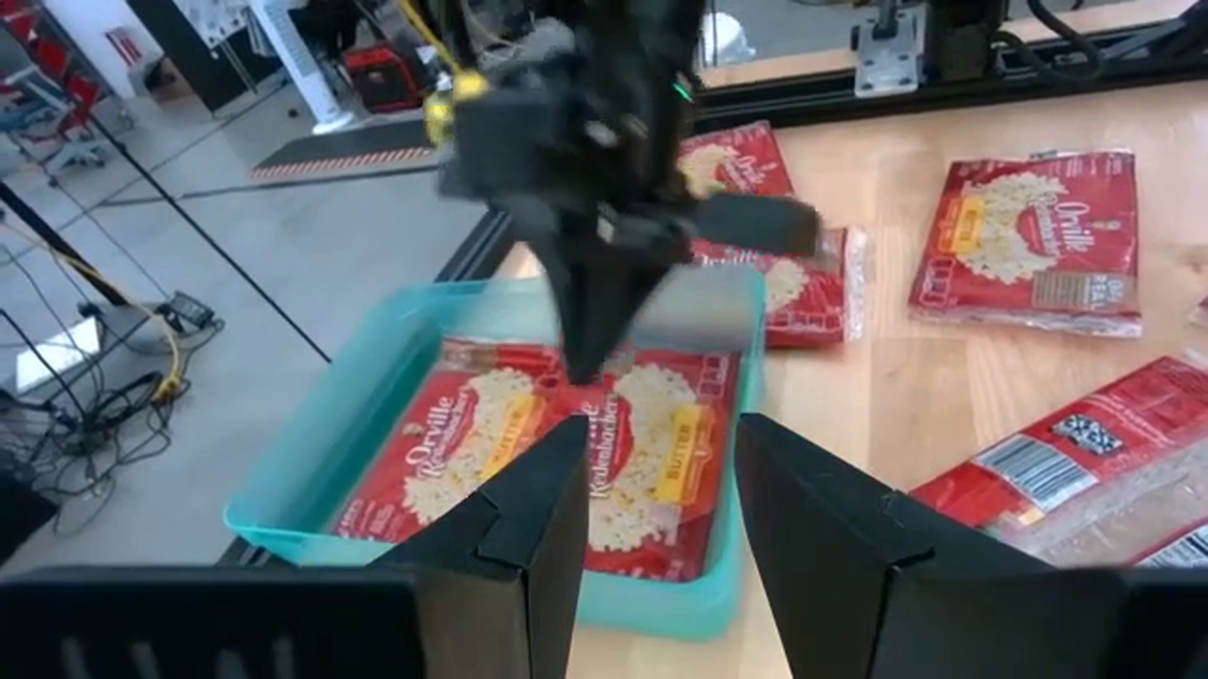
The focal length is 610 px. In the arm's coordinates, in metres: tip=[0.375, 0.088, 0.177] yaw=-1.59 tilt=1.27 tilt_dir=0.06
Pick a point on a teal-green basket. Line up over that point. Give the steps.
Teal-green basket: pixel (310, 444)
Where the gripper would land: below the image
Error right in the image ≈ -0.224 m
Error up in the image ≈ 0.168 m
Image right, in the arm's axes = (cos(yaw), sin(yaw)) = (cos(-1.59), sin(-1.59)) = (-0.019, -1.000)
Image up, in the arm's axes = (-sin(yaw), cos(yaw)) = (1.000, -0.019)
Move = error right × image right + error up × image up = -0.224 × (-0.019, -1.000) + 0.168 × (1.000, -0.019) = (0.172, 0.221) m
Target = tip + move = (0.375, 0.088) + (0.172, 0.221) = (0.547, 0.309) m
Length of the move = √(0.172² + 0.221²) = 0.280 m
Lined up already (within 0.02 m)? 0.280 ≥ 0.02, so no
